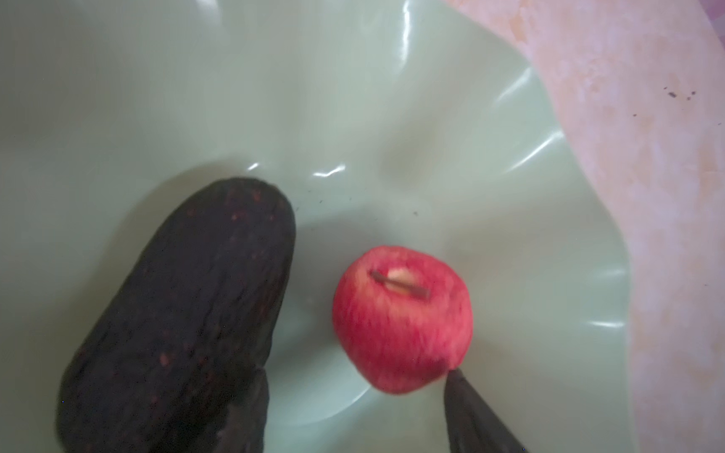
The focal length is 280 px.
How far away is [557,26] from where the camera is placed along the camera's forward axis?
8.06 inches

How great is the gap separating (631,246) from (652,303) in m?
0.039

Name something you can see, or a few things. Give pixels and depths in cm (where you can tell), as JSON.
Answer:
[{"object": "avocado", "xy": [188, 314], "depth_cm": 7.8}, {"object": "red apple", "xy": [402, 318], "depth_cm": 9.4}, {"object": "green bowl", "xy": [551, 235]}]

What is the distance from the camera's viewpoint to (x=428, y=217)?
0.479 ft

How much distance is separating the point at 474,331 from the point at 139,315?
5.74 inches

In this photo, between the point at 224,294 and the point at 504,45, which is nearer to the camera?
the point at 224,294

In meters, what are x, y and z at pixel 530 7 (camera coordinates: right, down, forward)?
(0.117, -0.143, 0.198)

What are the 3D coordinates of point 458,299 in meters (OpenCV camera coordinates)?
(0.034, 0.024, 0.101)

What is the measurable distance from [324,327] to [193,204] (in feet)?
0.233

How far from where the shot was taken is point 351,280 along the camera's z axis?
10.5 cm

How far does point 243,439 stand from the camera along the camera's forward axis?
0.072 meters

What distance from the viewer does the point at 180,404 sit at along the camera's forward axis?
7.4 centimetres

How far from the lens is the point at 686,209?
0.745ft

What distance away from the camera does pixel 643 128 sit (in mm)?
222

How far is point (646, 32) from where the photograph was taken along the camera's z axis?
0.783 ft

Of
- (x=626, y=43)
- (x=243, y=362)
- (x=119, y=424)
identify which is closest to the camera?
(x=119, y=424)

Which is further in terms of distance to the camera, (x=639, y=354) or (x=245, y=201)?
(x=639, y=354)

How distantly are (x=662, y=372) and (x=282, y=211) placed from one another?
0.883 feet
